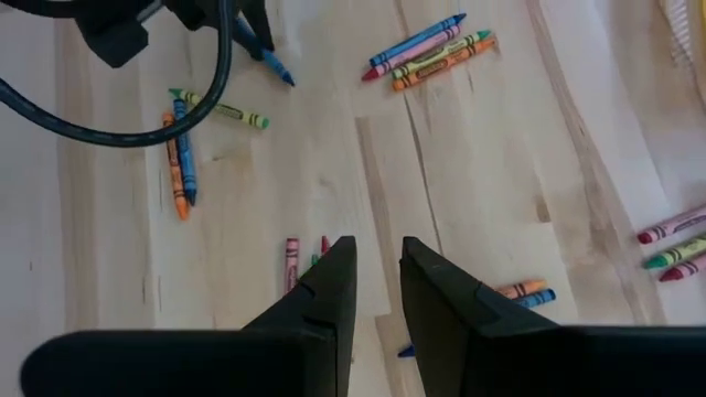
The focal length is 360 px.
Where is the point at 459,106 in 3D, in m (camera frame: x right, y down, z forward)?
(0.088, -0.073, 0.290)

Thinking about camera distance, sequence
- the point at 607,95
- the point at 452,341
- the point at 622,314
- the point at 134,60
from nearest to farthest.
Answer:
the point at 452,341 < the point at 622,314 < the point at 607,95 < the point at 134,60

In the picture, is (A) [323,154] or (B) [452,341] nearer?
(B) [452,341]

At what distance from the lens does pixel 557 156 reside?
0.278m

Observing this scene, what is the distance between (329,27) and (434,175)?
15.9 cm

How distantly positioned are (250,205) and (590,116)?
0.915ft

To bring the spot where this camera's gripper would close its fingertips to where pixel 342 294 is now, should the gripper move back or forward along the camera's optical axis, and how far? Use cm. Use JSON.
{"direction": "back", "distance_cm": 3.9}

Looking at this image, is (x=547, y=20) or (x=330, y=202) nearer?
(x=330, y=202)

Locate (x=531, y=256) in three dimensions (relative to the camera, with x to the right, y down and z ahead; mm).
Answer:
(133, 45, 264)

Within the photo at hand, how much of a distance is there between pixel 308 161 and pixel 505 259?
0.168m

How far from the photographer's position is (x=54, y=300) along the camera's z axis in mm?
276

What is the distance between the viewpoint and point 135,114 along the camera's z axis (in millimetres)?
303

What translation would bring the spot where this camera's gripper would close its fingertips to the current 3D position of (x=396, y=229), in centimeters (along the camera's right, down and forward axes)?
(2.4, 0.7, 16.4)

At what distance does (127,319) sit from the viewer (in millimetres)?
272

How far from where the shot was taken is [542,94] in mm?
289

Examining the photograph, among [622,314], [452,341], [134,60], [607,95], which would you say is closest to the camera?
[452,341]

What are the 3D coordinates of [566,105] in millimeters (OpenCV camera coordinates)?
(173, -73, 286)

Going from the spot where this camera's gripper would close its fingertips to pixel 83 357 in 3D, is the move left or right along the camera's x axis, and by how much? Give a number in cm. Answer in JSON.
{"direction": "left", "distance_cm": 3.6}

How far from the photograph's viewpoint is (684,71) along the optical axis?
28.6cm

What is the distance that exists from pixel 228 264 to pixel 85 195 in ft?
0.445

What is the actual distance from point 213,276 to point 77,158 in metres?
0.157

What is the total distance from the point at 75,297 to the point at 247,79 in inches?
8.65

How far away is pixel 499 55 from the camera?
297mm

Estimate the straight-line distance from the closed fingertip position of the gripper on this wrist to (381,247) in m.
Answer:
0.164

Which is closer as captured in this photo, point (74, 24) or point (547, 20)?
point (547, 20)

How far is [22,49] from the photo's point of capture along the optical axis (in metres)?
0.322

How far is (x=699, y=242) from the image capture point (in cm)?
25.6
